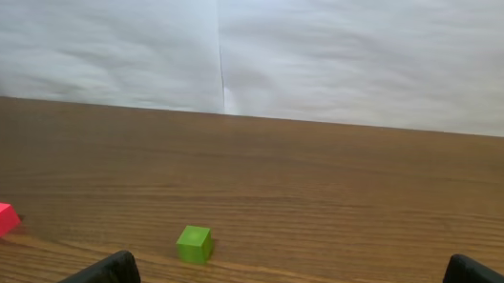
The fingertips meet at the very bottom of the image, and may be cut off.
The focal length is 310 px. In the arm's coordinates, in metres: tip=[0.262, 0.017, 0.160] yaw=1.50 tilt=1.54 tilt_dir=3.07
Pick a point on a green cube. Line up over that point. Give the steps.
Green cube: at (194, 244)
Spot straight below the gripper: below the picture
Offset right in the picture: about -0.091 m
Offset up in the picture: about 0.156 m
Picture right, in the arm's axes = (cos(yaw), sin(yaw)) = (cos(1.50), sin(1.50)) = (0.071, 0.997)
Picture up, in the arm's axes = (-sin(yaw), cos(yaw)) = (-0.997, 0.071)
Move = offset right * picture right + offset up * picture up = -0.091 * (0.071, 0.997) + 0.156 * (-0.997, 0.071) = (-0.162, -0.080) m
New position = tip + move = (0.262, 0.017) + (-0.162, -0.080) = (0.100, -0.063) m
Distance to move = sqrt((-0.162)^2 + (-0.080)^2) = 0.181 m
Lined up before moving (within 0.02 m)? 0.181 >= 0.02, so no
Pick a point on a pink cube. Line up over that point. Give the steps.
Pink cube: at (0, 218)
Spot straight below the gripper: below the picture
Offset right in the picture: about -0.319 m
Offset up in the picture: about 0.198 m
Picture right, in the arm's axes = (cos(yaw), sin(yaw)) = (cos(1.50), sin(1.50)) = (0.071, 0.997)
Picture up, in the arm's axes = (-sin(yaw), cos(yaw)) = (-0.997, 0.071)
Move = offset right * picture right + offset up * picture up = -0.319 * (0.071, 0.997) + 0.198 * (-0.997, 0.071) = (-0.220, -0.304) m
New position = tip + move = (0.262, 0.017) + (-0.220, -0.304) = (0.042, -0.287) m
Distance to move = sqrt((-0.220)^2 + (-0.304)^2) = 0.375 m
Lined up before moving (within 0.02 m)? 0.375 >= 0.02, so no
